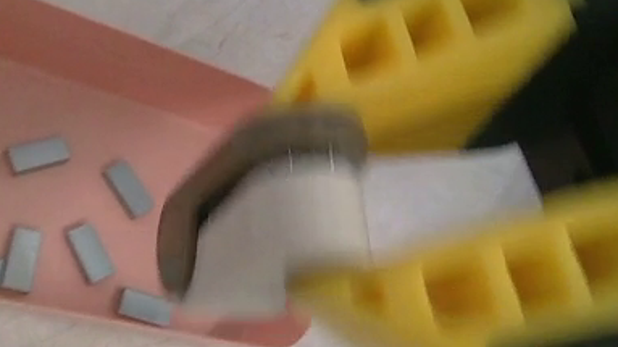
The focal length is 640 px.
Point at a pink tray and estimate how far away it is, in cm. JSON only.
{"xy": [25, 70], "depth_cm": 30.6}
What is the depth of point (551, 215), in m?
0.10
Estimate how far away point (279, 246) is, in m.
0.11
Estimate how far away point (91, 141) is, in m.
0.31
